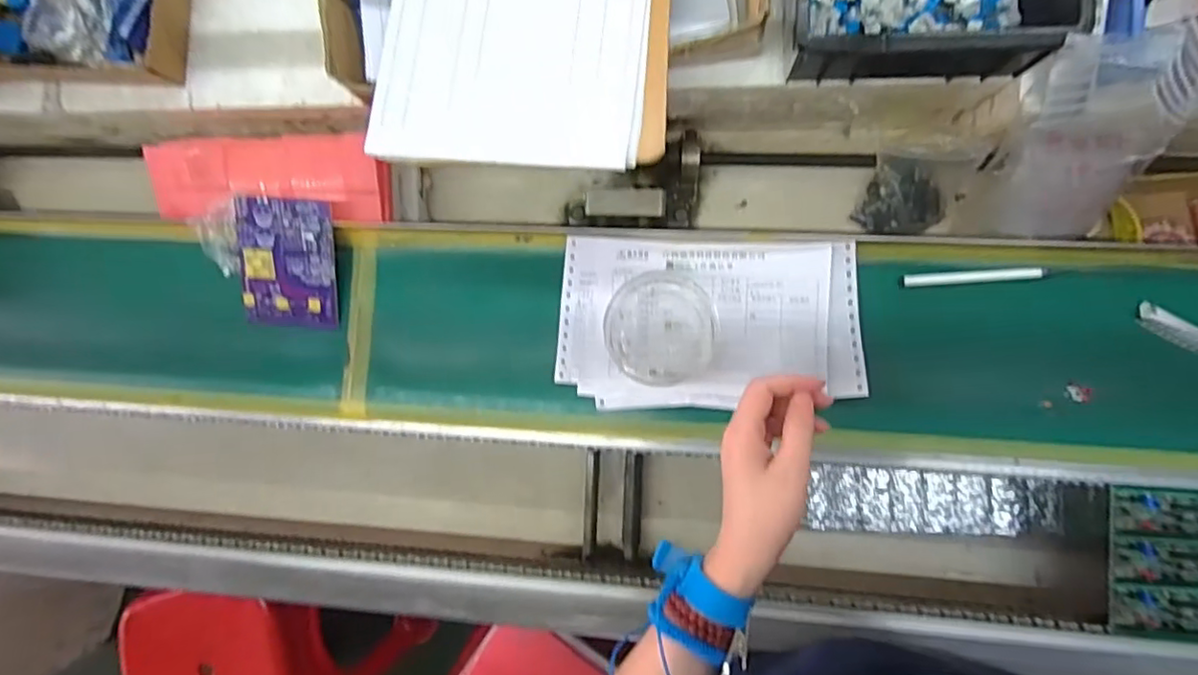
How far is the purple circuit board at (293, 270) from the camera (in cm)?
58.4
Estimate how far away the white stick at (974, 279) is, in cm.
52.3
